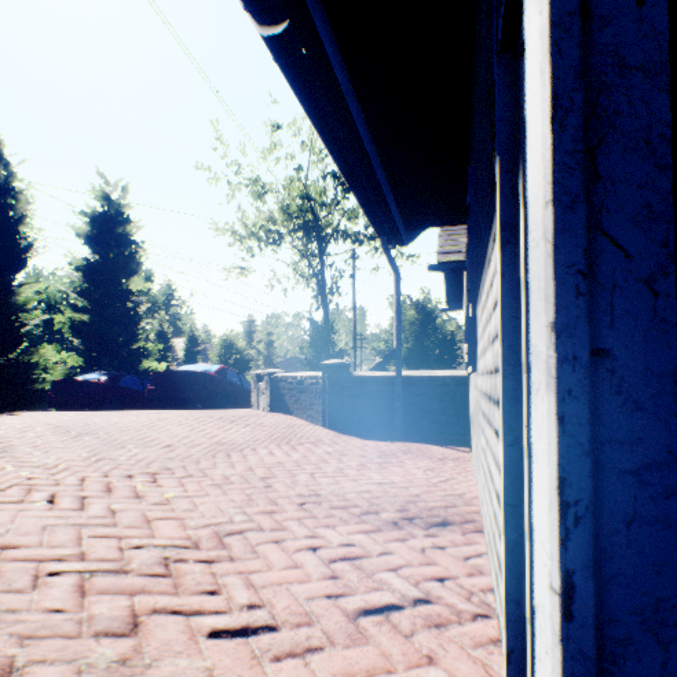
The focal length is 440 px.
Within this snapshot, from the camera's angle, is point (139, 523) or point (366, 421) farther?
point (366, 421)

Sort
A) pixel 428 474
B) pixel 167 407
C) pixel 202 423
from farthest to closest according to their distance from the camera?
pixel 167 407 → pixel 202 423 → pixel 428 474

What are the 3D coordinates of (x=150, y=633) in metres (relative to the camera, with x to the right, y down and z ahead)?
(-0.72, 1.13, 1.59)

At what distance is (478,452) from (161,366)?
851 inches

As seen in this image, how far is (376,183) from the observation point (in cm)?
538

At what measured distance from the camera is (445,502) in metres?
3.45

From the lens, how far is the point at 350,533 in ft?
8.91

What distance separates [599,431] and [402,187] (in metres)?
5.98

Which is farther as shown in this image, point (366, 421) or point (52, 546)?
point (366, 421)

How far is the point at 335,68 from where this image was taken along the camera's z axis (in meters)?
3.48

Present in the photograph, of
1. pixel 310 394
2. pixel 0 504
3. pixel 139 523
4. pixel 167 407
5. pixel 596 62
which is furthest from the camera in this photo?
pixel 167 407

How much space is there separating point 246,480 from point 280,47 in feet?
11.3

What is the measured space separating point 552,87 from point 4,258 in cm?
1918

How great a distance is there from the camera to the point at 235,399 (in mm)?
12340

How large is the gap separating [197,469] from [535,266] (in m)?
4.29

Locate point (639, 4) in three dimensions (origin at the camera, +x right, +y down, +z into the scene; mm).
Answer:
(375, -415, 591)

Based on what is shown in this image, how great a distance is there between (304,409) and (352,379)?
127 centimetres

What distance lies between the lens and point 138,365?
20.5 m

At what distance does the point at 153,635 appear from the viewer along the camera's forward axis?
5.20 ft

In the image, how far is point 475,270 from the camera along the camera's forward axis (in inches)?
136

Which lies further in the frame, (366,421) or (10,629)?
(366,421)

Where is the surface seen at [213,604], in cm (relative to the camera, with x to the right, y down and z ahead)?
(-54, 115, 181)

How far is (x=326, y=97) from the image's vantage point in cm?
378
